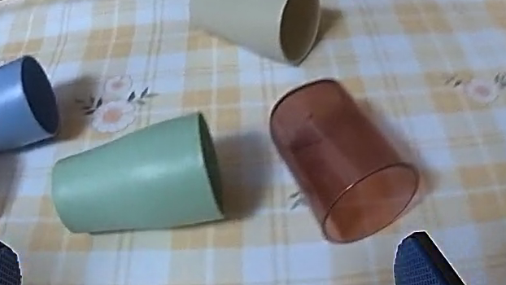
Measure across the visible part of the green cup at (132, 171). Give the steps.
Physical size ≈ 6.2 cm
Endpoints: (125, 134), (145, 230)
Size in pixels = √((145 - 125)² + (230 - 134)²) = 98 px
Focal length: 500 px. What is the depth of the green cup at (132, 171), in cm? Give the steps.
Distance = focal length · physical size / size in pixels = 500 · 6.2 / 98 = 31.6 cm
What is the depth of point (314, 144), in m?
0.30
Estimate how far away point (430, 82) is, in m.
0.40
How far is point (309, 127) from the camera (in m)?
0.31
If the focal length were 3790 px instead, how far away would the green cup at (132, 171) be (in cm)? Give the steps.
Distance = focal length · physical size / size in pixels = 3790 · 6.2 / 98 = 239.8 cm
